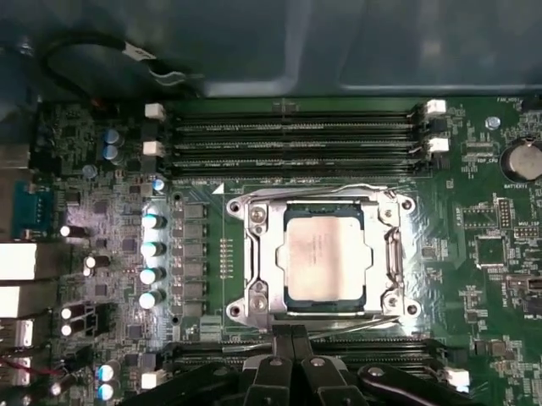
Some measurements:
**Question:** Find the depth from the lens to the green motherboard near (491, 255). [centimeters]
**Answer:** 18.2 cm from the camera.

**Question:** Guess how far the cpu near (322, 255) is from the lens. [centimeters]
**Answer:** Approximately 17.4 cm.

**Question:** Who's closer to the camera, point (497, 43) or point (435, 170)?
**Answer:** It's point (497, 43).

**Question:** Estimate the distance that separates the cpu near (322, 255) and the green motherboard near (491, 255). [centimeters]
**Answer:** Best guess: 9.4 cm.

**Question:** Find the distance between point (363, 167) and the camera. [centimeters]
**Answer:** 18.4 cm, roughly.

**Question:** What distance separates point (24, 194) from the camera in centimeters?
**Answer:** I'd say 17.6 cm.

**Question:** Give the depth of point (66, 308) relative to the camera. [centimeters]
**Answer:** Its depth is about 16.8 cm.

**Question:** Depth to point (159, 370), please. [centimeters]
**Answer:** Point (159, 370) sits about 16.2 cm away.

